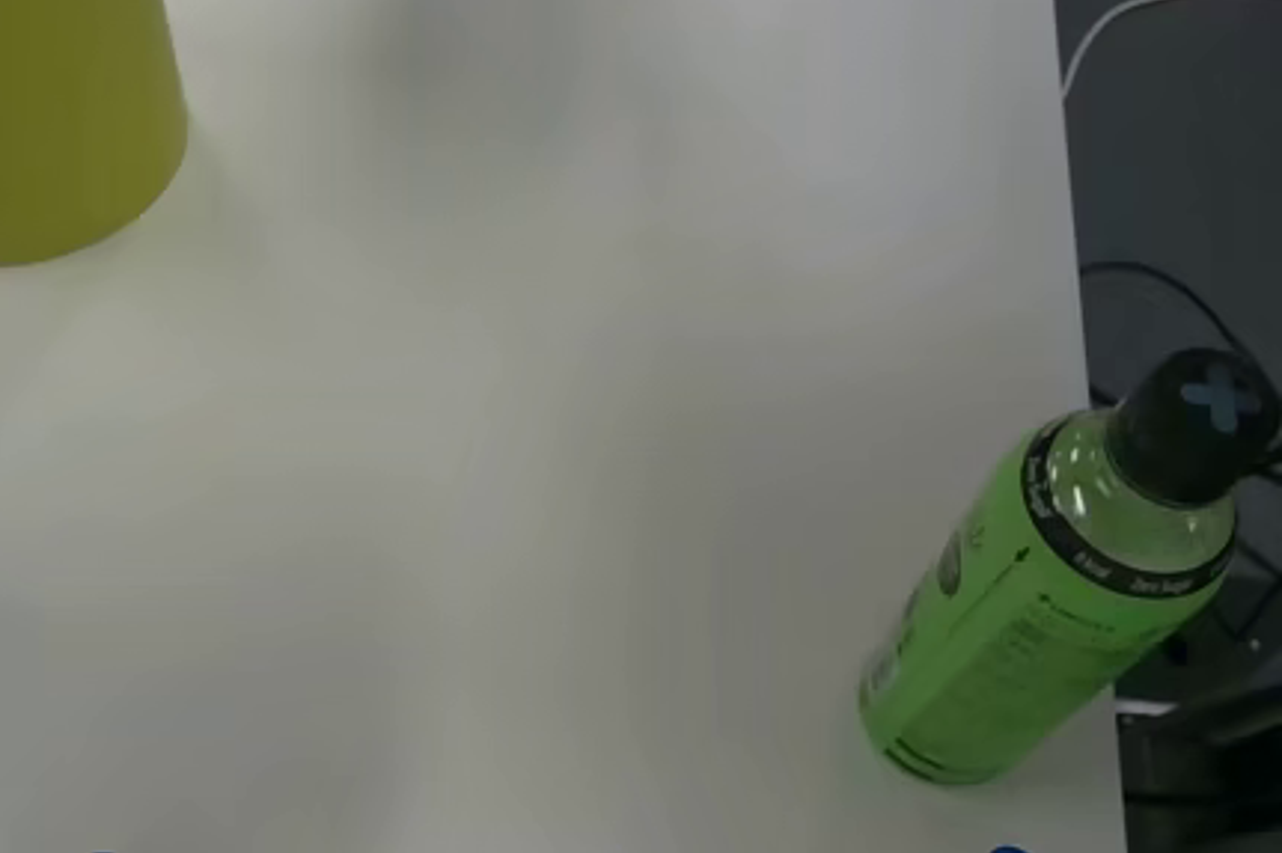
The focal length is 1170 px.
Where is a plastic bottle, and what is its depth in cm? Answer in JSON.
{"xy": [1042, 592], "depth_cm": 29.9}
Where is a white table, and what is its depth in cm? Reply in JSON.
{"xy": [599, 188], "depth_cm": 56.6}
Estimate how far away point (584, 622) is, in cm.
45.9
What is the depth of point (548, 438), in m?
0.50
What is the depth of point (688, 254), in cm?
54.8
